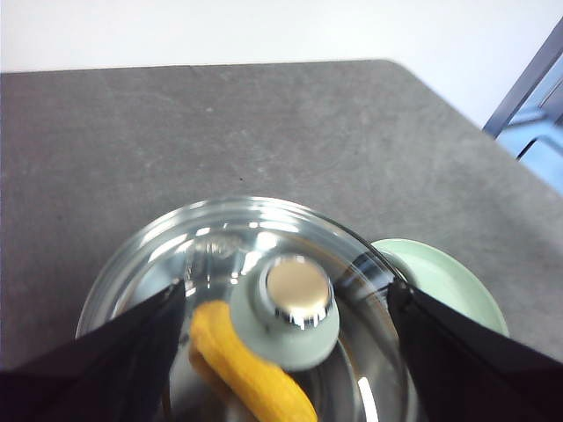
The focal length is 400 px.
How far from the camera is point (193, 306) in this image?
0.315 meters

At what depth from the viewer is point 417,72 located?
1110mm

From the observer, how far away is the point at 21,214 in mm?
432

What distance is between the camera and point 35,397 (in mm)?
65

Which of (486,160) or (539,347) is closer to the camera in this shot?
(539,347)

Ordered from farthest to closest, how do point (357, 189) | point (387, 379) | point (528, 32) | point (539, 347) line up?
point (528, 32)
point (357, 189)
point (539, 347)
point (387, 379)

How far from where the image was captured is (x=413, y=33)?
3.273 feet

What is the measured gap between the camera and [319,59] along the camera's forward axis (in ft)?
2.943

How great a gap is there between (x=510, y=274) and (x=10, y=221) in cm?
64.4

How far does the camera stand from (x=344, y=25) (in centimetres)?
86.4

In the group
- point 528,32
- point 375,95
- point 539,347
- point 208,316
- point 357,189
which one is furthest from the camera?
point 528,32

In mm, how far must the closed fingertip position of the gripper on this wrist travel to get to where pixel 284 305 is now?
92

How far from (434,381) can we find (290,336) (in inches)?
5.25

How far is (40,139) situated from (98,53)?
193mm

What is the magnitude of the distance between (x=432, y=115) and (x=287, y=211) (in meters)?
0.638

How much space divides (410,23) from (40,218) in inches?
35.36

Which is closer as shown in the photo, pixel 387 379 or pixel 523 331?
pixel 387 379

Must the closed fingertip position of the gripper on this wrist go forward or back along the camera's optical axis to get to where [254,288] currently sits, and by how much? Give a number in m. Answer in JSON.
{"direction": "forward", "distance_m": 0.104}

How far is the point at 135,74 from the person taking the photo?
66.5cm

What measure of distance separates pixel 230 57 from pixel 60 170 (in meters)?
0.405

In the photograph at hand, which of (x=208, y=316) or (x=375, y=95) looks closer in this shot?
(x=208, y=316)

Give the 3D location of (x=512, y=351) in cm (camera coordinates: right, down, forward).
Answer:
(4.7, 3.0, 8.5)

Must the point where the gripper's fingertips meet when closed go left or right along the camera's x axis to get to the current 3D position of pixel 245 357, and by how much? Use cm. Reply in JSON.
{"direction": "left", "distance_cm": 2.4}

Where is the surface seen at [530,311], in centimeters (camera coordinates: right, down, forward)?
(33.0, 13.6, 54.6)

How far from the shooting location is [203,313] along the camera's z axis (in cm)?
26.4

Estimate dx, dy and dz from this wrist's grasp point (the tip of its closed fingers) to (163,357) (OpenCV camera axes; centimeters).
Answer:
(-3.5, 1.4, -2.1)

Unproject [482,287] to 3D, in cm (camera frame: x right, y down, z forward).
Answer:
(25.4, 9.9, 52.4)
